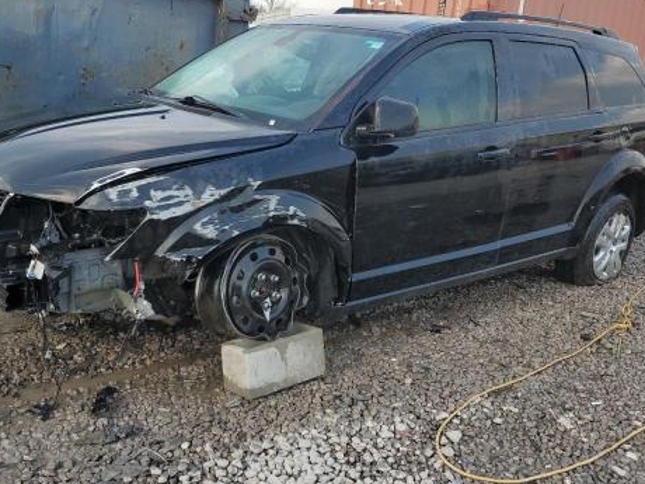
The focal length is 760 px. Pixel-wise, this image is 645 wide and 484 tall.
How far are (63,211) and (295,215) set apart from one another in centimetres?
101

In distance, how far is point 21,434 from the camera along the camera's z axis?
3189 millimetres

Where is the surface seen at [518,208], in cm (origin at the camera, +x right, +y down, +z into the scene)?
(121, -21, 473)

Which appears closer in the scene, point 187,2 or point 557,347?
point 557,347

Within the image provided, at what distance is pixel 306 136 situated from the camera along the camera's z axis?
11.9 feet

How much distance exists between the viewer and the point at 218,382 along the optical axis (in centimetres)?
377

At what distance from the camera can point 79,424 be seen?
10.8ft

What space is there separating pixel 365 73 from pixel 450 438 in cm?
183

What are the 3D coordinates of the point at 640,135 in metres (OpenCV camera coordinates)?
(2.34, -0.79, 5.61)

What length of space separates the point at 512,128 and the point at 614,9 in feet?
38.4

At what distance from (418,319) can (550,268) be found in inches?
69.7

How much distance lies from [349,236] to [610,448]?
1.56 metres

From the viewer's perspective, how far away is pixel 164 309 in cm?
335

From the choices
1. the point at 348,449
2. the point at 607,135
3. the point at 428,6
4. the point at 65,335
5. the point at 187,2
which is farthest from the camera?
the point at 428,6

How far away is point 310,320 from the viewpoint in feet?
12.9

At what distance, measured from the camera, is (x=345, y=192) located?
12.3 ft

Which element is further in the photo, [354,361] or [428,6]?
[428,6]

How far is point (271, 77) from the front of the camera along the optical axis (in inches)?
165

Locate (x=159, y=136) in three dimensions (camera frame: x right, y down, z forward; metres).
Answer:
(-0.74, -0.48, 3.44)

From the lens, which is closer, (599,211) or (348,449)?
(348,449)

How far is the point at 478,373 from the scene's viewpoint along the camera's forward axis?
4131 mm

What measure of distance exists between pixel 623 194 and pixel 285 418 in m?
3.53

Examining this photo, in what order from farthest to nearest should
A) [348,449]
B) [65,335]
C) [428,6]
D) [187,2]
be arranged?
[428,6]
[187,2]
[65,335]
[348,449]
